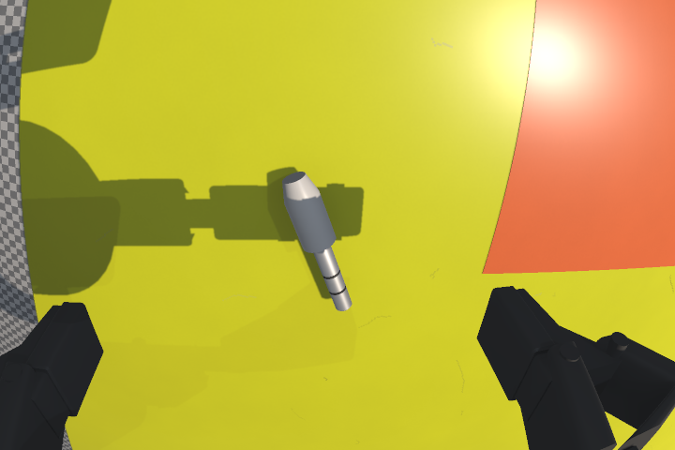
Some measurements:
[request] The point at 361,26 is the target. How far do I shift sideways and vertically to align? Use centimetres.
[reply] right 2.2 / up 6.3
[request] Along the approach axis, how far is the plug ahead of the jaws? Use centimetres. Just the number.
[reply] 4.2
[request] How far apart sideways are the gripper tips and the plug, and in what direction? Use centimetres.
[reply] right 0.9
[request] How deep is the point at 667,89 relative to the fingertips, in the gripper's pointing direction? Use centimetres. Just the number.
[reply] 4.6
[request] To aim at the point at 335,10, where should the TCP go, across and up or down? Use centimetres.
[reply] right 1.4 / up 6.7
